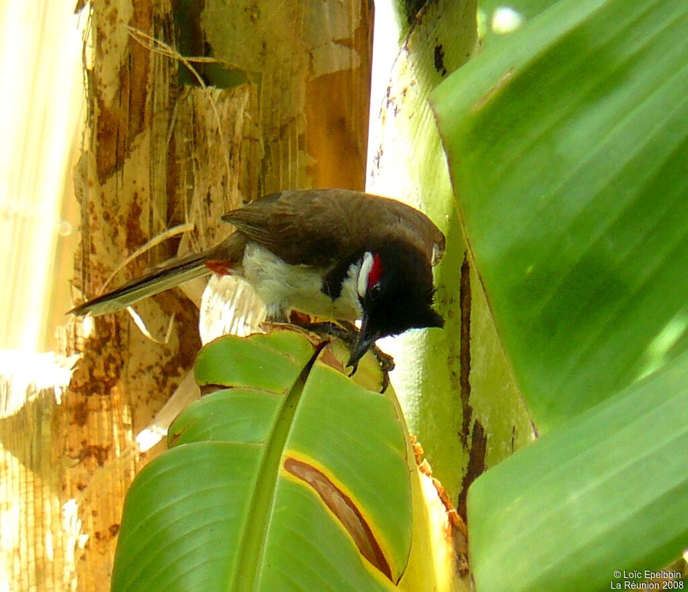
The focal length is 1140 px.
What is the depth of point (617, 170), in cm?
27.2
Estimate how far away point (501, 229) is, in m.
0.27
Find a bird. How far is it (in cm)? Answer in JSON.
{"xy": [316, 262], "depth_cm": 49.0}
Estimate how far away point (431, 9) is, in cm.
41.2
